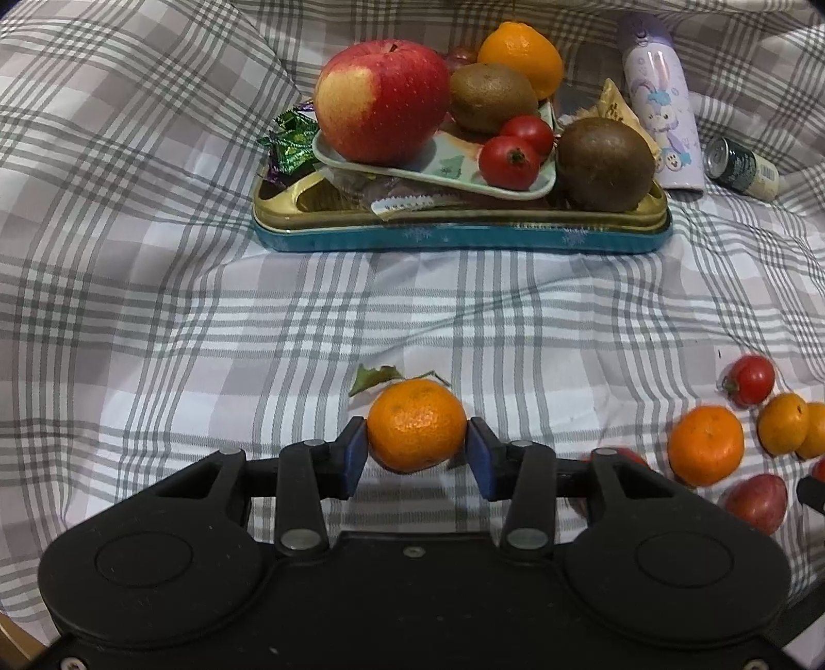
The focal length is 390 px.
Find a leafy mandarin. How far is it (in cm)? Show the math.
Position in the image: (416, 432)
Edges: (367, 426), (452, 394)
Span in pixels = √((452 − 367)² + (426 − 394)²) = 91 px
Actual span ≈ 3.4 cm
Distance from the camera = focal length × actual span / span in pixels = 390 × 3.4 / 91 = 14.6 cm
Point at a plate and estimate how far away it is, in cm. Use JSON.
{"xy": [444, 173], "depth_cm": 21.0}
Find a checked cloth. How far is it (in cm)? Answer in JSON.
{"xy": [155, 320], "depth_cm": 21.1}
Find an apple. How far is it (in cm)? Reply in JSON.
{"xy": [380, 101], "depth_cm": 16.0}
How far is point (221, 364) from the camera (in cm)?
19.9
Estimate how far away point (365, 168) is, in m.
0.200
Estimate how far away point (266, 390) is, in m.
0.189
